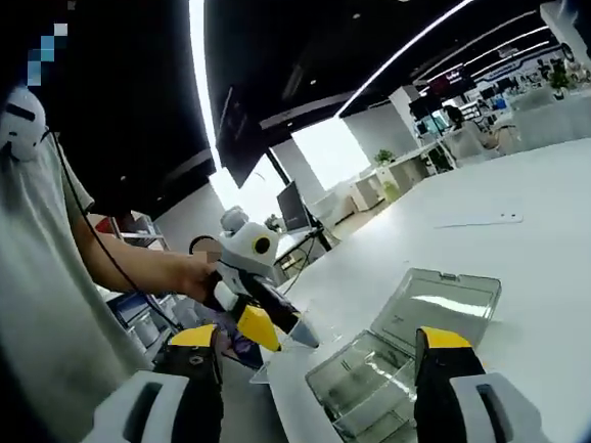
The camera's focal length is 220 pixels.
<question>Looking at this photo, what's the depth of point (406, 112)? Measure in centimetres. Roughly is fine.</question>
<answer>464 cm</answer>
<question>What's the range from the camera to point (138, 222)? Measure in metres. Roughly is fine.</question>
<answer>2.33 m</answer>
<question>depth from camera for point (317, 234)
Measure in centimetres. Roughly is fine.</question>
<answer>110 cm</answer>
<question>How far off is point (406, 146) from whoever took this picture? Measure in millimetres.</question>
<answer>5035 mm</answer>
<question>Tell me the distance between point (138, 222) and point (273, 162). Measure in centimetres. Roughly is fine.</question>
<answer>235 cm</answer>
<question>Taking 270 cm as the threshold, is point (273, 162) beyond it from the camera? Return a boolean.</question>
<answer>False</answer>
